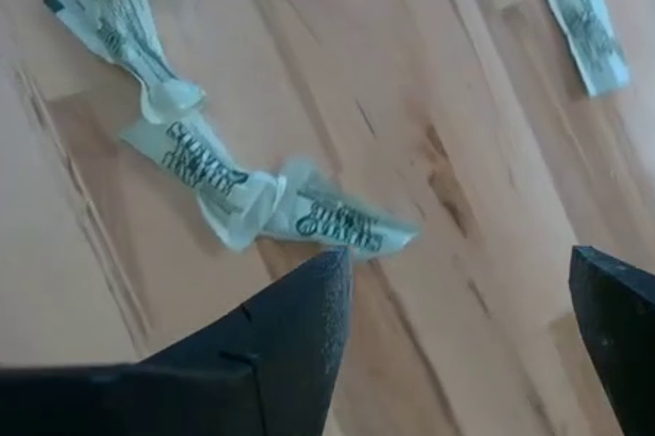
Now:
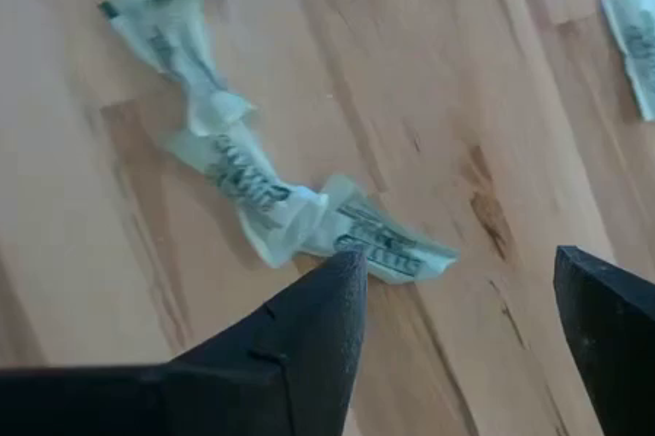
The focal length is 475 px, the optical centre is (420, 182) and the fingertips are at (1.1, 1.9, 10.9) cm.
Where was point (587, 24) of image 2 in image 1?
[529, 7]
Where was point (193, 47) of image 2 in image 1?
[142, 37]
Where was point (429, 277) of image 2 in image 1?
[391, 252]
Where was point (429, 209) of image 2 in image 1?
[388, 187]
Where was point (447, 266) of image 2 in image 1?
[408, 241]
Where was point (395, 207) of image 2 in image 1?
[353, 186]
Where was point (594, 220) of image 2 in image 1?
[550, 195]
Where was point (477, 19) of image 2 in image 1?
[424, 5]
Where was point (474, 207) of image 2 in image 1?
[432, 184]
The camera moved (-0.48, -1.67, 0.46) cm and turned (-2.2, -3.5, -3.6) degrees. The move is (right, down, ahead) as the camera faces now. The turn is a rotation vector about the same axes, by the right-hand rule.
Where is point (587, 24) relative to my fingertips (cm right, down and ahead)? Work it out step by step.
In image 1: (529, 7)
Lens distortion: small
Corrected for the turn = (529, 7) rotated by (2.2, 3.5, 3.6) degrees = (574, -9)
Disparity in y = -9 − 24 = -33 px
Pixels from centre = -9 − 182 = -191 px
Depth = (focal length × move down − pixels from centre × move ahead) ÷ disparity = (475 × (-1.67) − (-191) × 0.46) ÷ (-33) = (-793.25 − (-87.86)) ÷ (-33) = -705.39 ÷ (-33) = 21.4 cm
Right of the camera = (x − centre x) × depth ÷ focal length = (587 − 420) × 21.4 ÷ 475 = 7.5 cm
Down from the camera = (y − centre y) × depth ÷ focal length = (24 − 182) × 21.4 ÷ 475 = -7.1 cm
Offset = (right, down, depth) − fingertips = (7.5, -7.1, 21.4) − (1.1, 1.9, 10.9) = (6.4, -9.0, 10.5) cm
Between the fingers? no
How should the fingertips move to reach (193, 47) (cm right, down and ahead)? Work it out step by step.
In image 1: (142, 37)
Lens distortion: small
Corrected for the turn = (142, 37) rotated by (2.2, 3.5, 3.6) degrees = (186, 6)
Disparity in y = 6 − 47 = -41 px
Pixels from centre = 6 − 182 = -176 px
Depth = (focal length × move down − pixels from centre × move ahead) ÷ disparity = (475 × (-1.67) − (-176) × 0.46) ÷ (-41) = (-793.25 − (-80.96)) ÷ (-41) = -712.29 ÷ (-41) = 17.4 cm
Right of the camera = (x − centre x) × depth ÷ focal length = (193 − 420) × 17.4 ÷ 475 = -8.3 cm
Down from the camera = (y − centre y) × depth ÷ focal length = (47 − 182) × 17.4 ÷ 475 = -4.9 cm
Offset = (right, down, depth) − fingertips = (-8.3, -4.9, 17.4) − (1.1, 1.9, 10.9) = (-9.4, -6.8, 6.5) cm
Between the fingers? no
